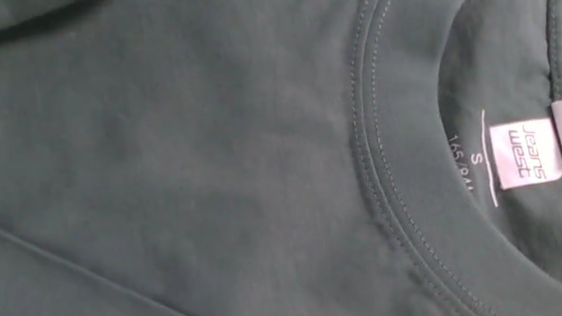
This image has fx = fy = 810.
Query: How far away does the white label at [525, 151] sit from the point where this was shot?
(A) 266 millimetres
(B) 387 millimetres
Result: (A) 266 millimetres
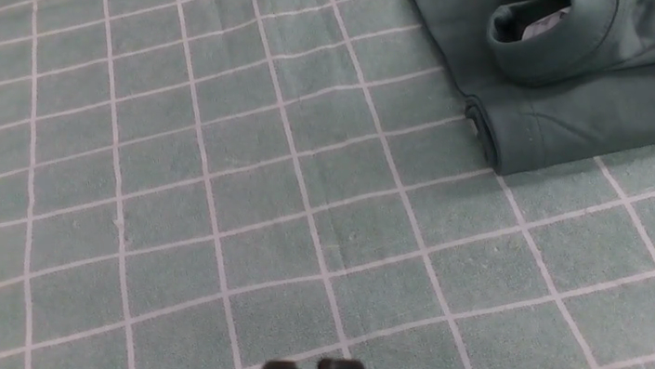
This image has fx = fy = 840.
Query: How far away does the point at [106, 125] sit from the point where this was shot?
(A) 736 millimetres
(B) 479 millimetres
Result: (B) 479 millimetres
